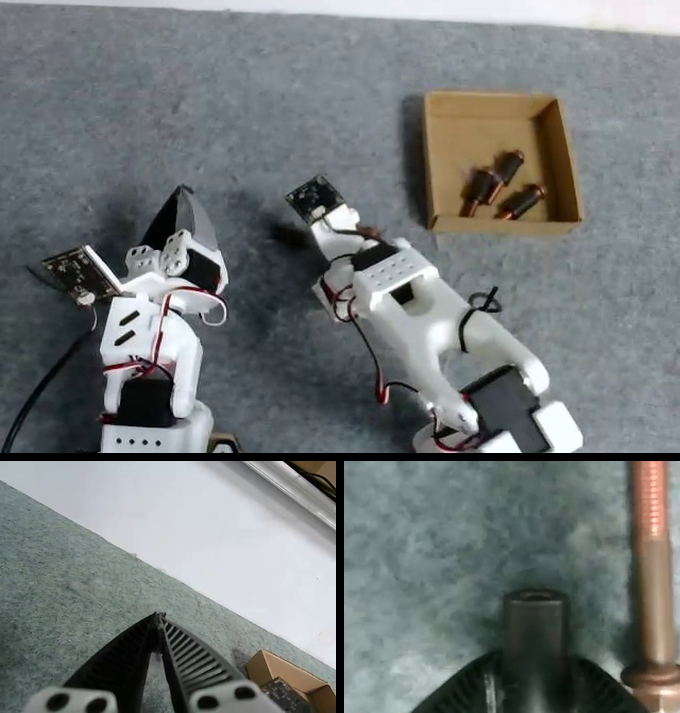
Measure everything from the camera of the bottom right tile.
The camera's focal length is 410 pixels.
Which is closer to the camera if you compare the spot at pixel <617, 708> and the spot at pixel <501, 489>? the spot at pixel <617, 708>
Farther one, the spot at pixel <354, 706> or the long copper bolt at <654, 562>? I'd go with the spot at pixel <354, 706>.
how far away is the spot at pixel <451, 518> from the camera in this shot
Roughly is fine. Somewhere near 13 centimetres.
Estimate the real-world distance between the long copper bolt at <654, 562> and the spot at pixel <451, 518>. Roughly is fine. I get 6 centimetres.
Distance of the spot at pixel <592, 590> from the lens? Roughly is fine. The depth is 13 centimetres.
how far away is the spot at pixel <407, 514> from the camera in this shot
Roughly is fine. Roughly 13 centimetres from the viewpoint.
